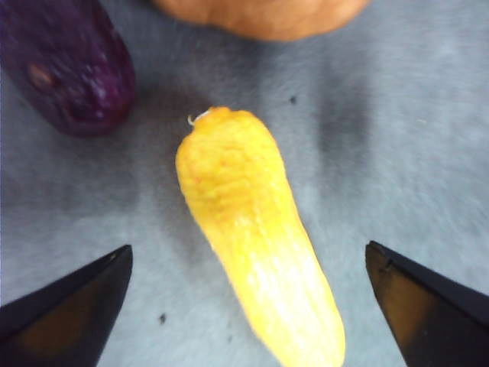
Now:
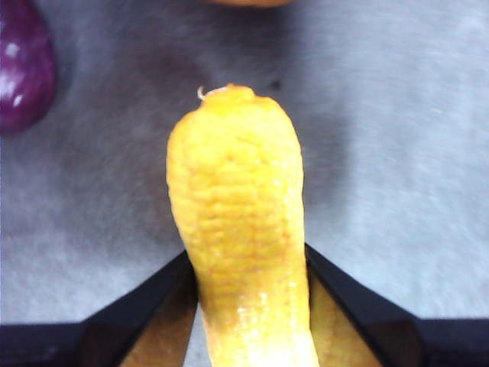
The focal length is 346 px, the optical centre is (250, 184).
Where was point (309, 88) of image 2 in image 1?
[319, 103]
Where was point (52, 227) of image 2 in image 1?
[116, 213]
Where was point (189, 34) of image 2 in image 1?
[225, 60]
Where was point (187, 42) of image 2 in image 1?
[223, 67]
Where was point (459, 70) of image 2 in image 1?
[439, 89]
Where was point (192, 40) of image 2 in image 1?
[227, 66]
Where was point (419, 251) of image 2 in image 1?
[413, 240]
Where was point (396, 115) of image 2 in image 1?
[389, 125]
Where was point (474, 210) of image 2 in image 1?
[457, 205]
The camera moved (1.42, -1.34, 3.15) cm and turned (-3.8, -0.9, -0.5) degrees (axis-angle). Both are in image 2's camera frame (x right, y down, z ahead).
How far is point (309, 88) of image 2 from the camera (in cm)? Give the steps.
Match in image 1: (319, 103)
Lens distortion: small
With the camera's turn undone = (319, 103) rotated by (3.8, 0.9, 0.5) degrees = (327, 79)
Shift in x = 327 - 309 = 18 px
Pixels from centre = 327 - 250 = 77 px
Depth = (focal length * move right - pixels from centre * move ahead) / shift = (346 * 1.42 - 77 * 3.15) / 18 = (491.32 - 242.55) / 18 = 248.77 / 18 = 13.8 cm
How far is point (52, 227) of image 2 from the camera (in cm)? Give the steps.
Match in image 1: (116, 213)
Lens distortion: small
With the camera's turn undone = (116, 213) rotated by (3.8, 0.9, 0.5) degrees = (122, 189)
Shift in x = 122 - 52 = 70 px
Pixels from centre = 122 - 250 = -128 px
Depth = (focal length * move right - pixels from centre * move ahead) / shift = (346 * 1.42 - (-128) * 3.15) / 70 = (491.32 - (-403.2)) / 70 = 894.52 / 70 = 12.8 cm
